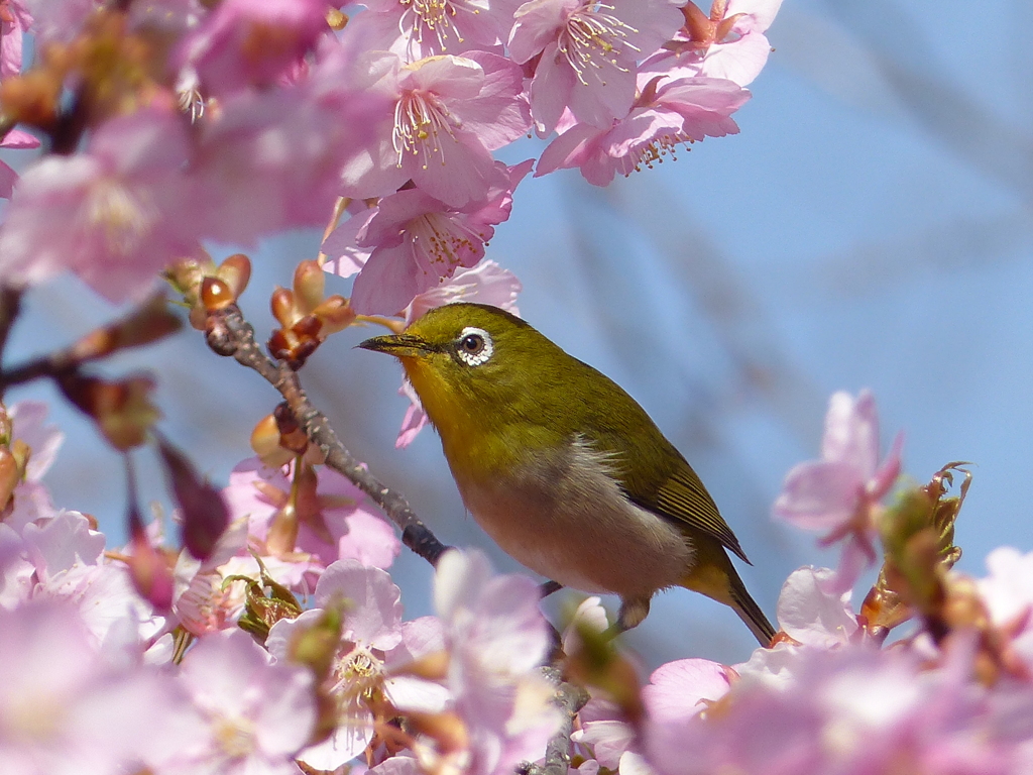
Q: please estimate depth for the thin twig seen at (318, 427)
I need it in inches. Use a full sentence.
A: Relative to the camera, the thin twig seen at (318, 427) sits at a depth of 10.6 inches.
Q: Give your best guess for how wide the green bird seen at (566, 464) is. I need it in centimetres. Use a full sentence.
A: A grasp on the green bird seen at (566, 464) requires a jaw opening of about 4.3 centimetres.
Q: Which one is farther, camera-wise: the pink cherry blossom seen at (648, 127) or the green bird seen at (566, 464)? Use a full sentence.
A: Ranking the pink cherry blossom seen at (648, 127) and the green bird seen at (566, 464) by depth, the farther comes out as the green bird.
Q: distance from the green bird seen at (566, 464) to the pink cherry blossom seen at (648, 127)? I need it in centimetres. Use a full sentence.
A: In the real scene, the green bird seen at (566, 464) and the pink cherry blossom seen at (648, 127) are separated by 11.4 centimetres, point to point.
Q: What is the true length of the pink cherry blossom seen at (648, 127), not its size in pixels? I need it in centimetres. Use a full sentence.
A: The physical length of the pink cherry blossom seen at (648, 127) comes to roughly 3.6 centimetres.
